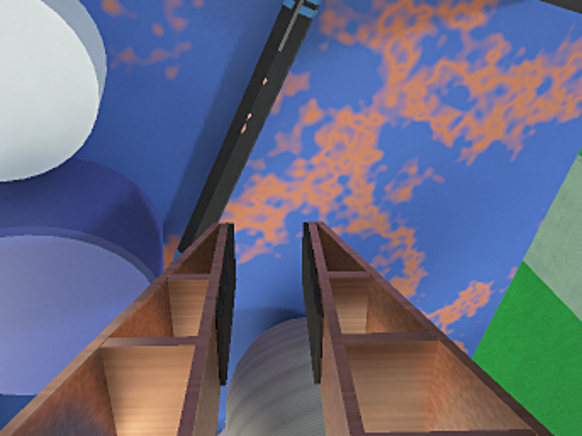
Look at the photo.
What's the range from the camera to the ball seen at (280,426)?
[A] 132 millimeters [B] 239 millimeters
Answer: [A] 132 millimeters
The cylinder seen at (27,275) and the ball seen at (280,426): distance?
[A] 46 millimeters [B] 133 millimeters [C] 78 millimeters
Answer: [C] 78 millimeters
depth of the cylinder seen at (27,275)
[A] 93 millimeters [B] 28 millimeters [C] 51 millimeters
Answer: [A] 93 millimeters
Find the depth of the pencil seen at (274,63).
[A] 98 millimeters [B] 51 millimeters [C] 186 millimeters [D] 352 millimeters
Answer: [A] 98 millimeters
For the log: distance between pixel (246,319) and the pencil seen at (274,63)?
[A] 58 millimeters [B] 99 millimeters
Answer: [B] 99 millimeters
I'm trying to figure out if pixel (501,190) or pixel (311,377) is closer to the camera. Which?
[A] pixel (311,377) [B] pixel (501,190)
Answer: [A] pixel (311,377)
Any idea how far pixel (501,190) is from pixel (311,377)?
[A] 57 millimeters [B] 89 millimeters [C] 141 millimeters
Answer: [B] 89 millimeters
